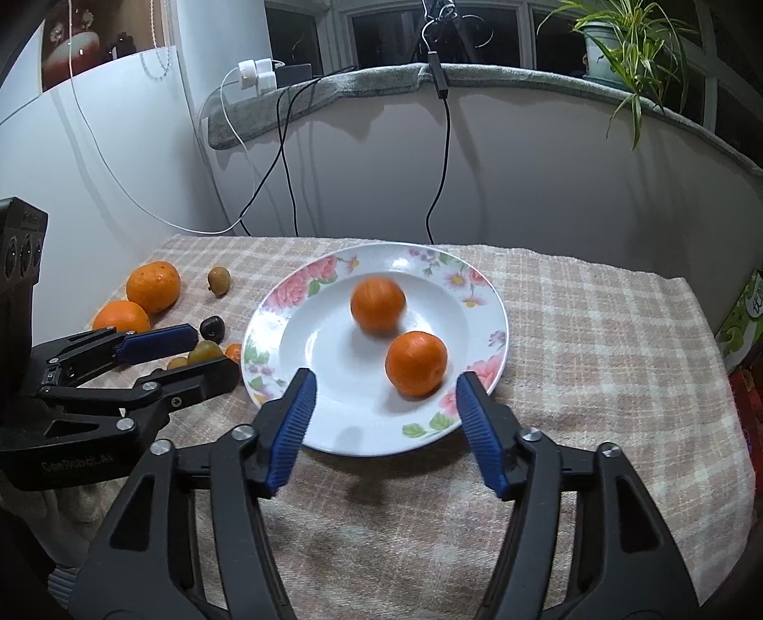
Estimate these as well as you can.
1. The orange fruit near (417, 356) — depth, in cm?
Somewhere near 16.0 cm.
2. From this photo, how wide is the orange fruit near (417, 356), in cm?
Somewhere near 3.5 cm.
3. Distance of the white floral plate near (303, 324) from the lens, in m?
Its depth is about 0.221 m.
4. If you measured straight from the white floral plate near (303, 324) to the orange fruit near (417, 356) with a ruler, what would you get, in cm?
About 10.2 cm.
